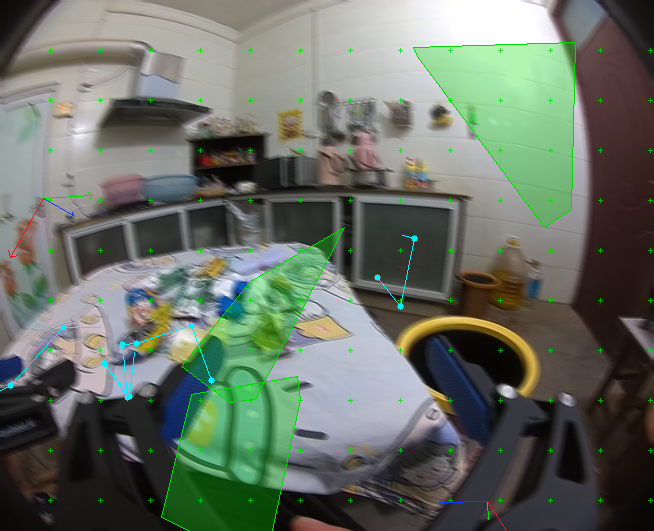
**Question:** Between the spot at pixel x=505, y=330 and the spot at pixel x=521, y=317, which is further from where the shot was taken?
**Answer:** spot at pixel x=521, y=317

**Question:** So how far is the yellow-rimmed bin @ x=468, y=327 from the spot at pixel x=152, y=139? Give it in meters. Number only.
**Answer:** 2.61

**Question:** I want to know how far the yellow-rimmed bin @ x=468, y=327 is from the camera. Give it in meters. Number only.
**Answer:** 0.47

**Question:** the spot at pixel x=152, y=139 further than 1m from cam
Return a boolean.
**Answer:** True

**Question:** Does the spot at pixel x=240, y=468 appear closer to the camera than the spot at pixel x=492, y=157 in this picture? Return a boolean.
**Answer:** True

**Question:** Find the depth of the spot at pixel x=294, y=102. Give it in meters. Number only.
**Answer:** 2.03

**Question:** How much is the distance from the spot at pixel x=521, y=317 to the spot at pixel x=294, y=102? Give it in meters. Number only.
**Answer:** 2.62

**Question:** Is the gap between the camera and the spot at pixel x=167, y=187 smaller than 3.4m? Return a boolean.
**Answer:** True

